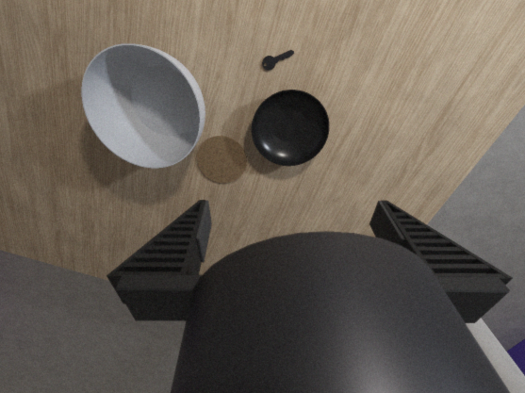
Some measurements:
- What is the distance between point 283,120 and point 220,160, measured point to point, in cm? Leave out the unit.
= 13
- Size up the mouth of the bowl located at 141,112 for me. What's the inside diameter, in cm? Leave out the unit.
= 16
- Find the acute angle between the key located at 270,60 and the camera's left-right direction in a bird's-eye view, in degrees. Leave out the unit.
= 30
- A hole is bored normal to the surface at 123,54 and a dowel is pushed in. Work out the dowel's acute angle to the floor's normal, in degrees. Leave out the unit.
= 76
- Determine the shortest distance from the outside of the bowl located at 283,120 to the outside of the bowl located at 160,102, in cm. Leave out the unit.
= 7
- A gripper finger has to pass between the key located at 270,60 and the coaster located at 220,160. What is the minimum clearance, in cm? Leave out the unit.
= 12
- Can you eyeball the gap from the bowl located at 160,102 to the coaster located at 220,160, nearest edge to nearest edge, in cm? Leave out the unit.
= 3
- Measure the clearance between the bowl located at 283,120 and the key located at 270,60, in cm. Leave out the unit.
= 4
